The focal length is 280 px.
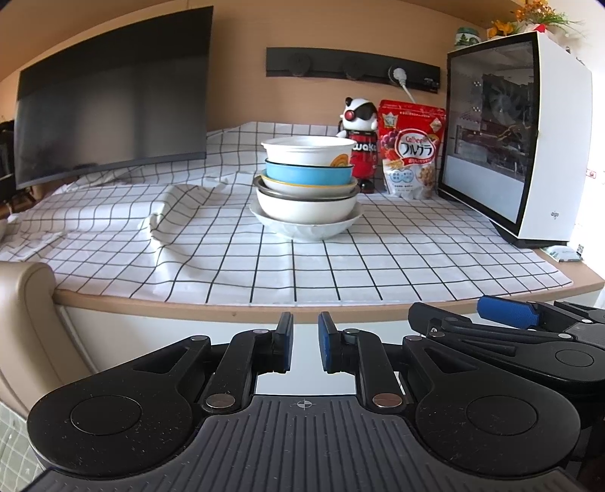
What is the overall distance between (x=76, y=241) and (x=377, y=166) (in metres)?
0.705

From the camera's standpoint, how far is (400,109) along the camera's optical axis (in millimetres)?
597

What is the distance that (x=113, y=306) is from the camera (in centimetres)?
27.4

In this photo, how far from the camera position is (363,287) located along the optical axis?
1.049ft

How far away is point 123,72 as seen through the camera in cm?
52.4

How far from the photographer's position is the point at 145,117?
0.573m

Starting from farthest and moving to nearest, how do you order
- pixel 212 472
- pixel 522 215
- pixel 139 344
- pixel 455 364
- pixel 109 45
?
pixel 109 45
pixel 522 215
pixel 139 344
pixel 455 364
pixel 212 472

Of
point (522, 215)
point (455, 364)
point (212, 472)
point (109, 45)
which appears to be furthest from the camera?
point (109, 45)

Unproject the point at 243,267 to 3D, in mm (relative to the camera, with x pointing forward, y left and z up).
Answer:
(354, 77, -23)

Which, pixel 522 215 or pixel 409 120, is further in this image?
pixel 409 120

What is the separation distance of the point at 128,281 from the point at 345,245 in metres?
0.307

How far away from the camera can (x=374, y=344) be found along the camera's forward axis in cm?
9.1

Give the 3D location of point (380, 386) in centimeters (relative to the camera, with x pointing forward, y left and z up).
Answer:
(6.4, -2.0, -3.5)

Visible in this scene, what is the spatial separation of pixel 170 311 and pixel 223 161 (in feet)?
1.705

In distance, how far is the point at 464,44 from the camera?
19.60 inches

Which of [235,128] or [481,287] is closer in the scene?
[481,287]

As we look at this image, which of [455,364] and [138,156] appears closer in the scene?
[455,364]

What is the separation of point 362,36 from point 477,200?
20.77 inches

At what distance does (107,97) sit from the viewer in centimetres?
54.1

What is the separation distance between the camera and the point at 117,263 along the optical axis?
347mm

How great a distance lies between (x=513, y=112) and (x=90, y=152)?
101.1 centimetres

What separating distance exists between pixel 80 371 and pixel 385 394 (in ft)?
1.495

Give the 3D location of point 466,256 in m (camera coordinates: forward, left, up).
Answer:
(0.392, -0.255, -0.012)
